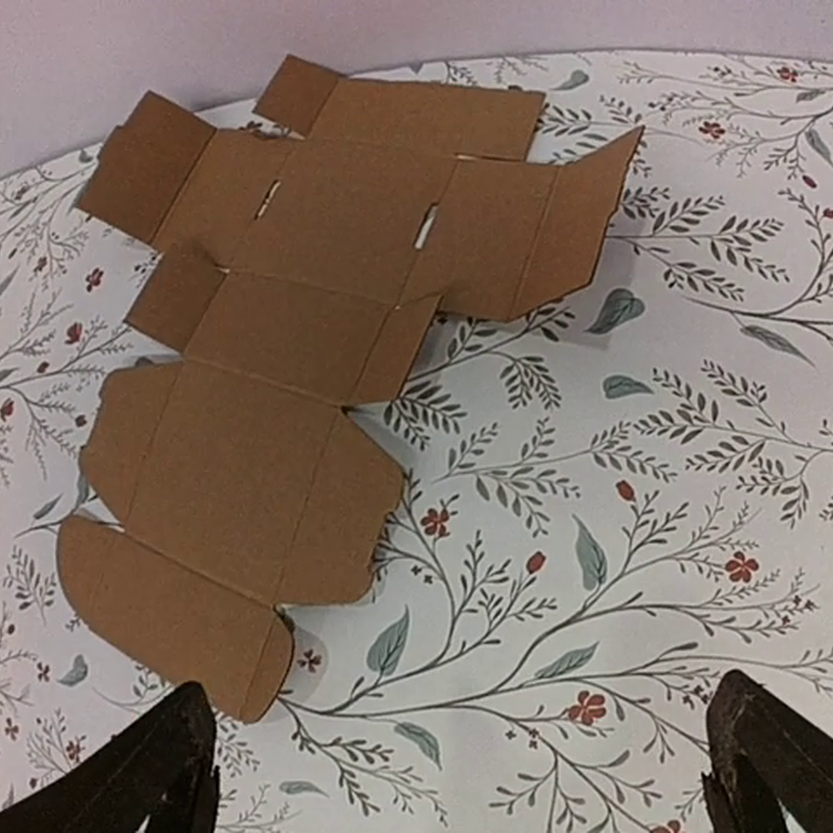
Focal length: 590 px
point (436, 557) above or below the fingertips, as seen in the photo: Above.
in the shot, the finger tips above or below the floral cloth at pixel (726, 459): Below.
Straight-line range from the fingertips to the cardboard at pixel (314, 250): 11 in.
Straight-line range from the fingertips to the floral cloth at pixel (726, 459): 8 in.
